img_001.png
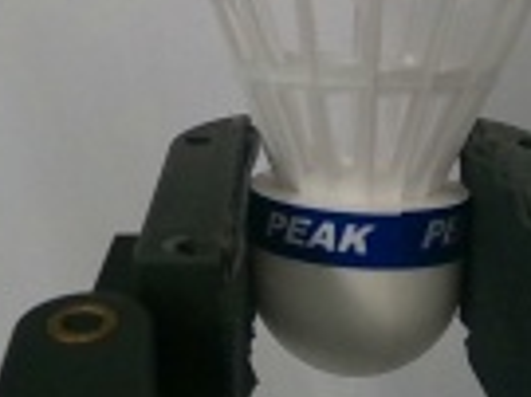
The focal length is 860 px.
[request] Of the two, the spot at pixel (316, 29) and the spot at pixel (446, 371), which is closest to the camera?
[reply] the spot at pixel (316, 29)
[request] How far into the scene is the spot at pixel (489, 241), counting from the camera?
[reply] 8.3 centimeters
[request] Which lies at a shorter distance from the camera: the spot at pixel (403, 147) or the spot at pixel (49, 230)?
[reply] the spot at pixel (403, 147)
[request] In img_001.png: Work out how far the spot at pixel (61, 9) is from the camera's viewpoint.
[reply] 21.3 centimeters
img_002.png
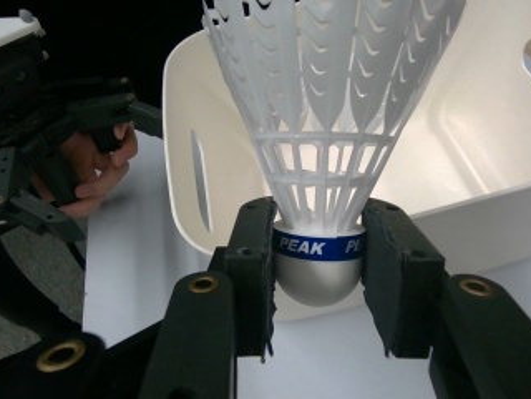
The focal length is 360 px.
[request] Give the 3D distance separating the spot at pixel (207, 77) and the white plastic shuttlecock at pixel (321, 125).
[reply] 22.7 centimeters
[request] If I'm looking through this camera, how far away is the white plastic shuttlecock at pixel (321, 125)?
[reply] 7.1 centimeters
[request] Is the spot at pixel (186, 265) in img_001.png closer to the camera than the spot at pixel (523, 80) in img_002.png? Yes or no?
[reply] yes
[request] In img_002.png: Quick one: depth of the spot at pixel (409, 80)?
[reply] 6.9 centimeters
